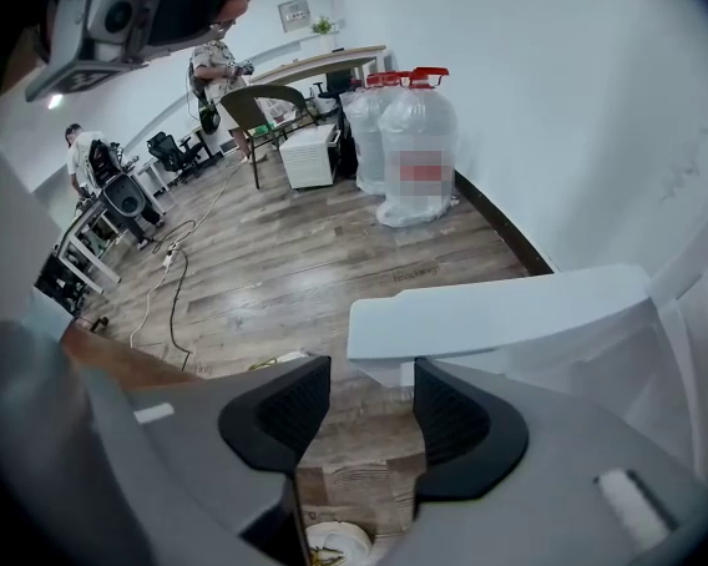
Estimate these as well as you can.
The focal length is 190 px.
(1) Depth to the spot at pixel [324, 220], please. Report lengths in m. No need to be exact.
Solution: Approx. 0.79 meters.
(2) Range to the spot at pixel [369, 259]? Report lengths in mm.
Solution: Approx. 616 millimeters.
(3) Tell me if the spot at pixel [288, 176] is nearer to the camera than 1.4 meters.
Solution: Yes.
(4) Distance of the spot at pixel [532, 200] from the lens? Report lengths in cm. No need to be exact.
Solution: Approx. 36 centimeters.
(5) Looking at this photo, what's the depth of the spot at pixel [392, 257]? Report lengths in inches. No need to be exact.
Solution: Approx. 24 inches.
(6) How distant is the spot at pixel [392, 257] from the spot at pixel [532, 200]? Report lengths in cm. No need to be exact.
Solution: Approx. 47 centimeters.
